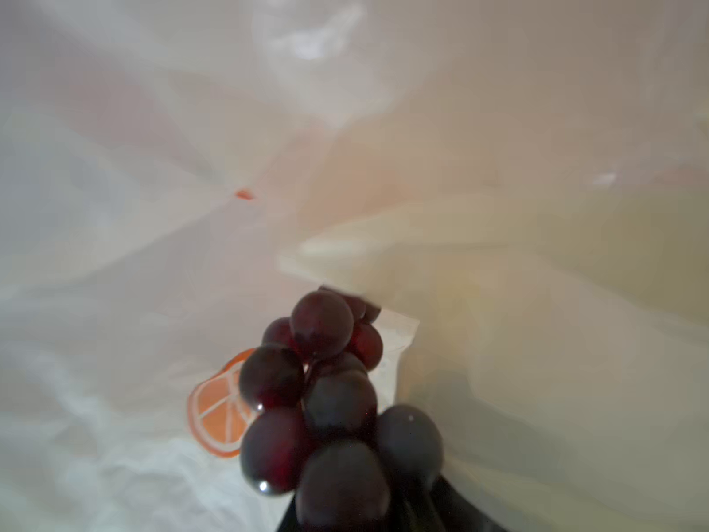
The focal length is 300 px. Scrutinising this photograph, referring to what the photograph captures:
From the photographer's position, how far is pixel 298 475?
0.07 metres

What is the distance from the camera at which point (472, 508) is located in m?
0.06

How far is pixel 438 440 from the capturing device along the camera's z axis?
64 mm

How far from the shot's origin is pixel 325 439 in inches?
3.02

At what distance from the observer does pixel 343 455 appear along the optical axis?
0.219 feet

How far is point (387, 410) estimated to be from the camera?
7.2 centimetres

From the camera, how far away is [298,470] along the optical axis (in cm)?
7.3

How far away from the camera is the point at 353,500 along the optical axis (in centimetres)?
5.9
